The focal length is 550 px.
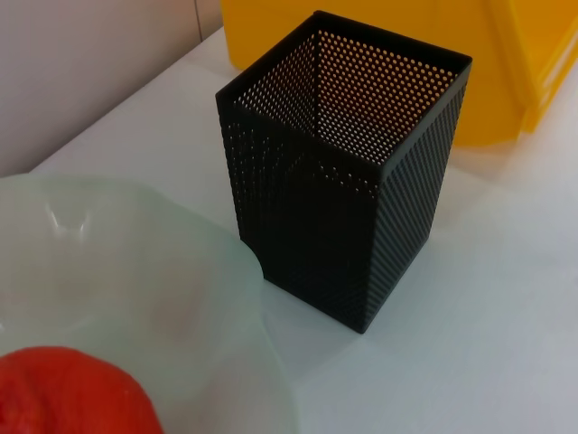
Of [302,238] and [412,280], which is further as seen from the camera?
[412,280]

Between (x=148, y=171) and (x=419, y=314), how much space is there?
0.179 metres

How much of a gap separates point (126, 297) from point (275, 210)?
0.087 m

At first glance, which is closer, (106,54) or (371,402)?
(371,402)

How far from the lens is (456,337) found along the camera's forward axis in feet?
0.829

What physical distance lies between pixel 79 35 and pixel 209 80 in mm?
89

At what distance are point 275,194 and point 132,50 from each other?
0.219m

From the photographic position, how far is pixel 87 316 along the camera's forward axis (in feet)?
0.868

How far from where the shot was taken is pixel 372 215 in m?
0.193

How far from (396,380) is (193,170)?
170mm

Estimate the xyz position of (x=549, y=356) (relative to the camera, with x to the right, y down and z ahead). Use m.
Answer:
(0.117, 0.061, 0.244)

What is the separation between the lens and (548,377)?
0.782ft

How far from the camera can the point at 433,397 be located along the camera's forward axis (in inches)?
9.26

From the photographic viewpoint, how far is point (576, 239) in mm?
286

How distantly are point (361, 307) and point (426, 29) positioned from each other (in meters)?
0.144

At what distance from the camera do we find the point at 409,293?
0.883ft

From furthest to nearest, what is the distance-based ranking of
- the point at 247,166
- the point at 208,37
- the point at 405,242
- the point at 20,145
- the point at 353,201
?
1. the point at 208,37
2. the point at 20,145
3. the point at 405,242
4. the point at 247,166
5. the point at 353,201

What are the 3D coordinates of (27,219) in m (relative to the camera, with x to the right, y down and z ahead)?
(-0.118, 0.000, 0.256)

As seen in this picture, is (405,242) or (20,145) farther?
(20,145)

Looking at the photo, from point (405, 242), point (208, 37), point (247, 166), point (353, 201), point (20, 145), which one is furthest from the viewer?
point (208, 37)

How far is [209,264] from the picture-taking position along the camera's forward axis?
232 mm

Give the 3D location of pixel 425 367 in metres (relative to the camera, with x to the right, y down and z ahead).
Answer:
(0.063, 0.066, 0.244)

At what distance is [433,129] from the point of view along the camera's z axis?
0.203 metres
